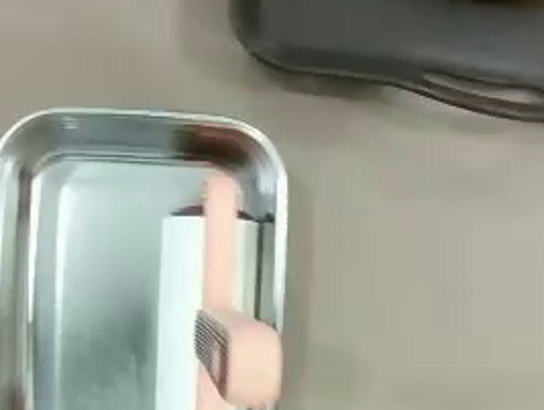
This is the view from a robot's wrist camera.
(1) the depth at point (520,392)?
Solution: Looking through the camera, point (520,392) is about 0.393 meters away.
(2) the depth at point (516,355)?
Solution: Looking through the camera, point (516,355) is about 0.395 meters away.
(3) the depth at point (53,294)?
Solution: Looking through the camera, point (53,294) is about 0.352 meters away.
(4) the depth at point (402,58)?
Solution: Looking through the camera, point (402,58) is about 0.391 meters away.
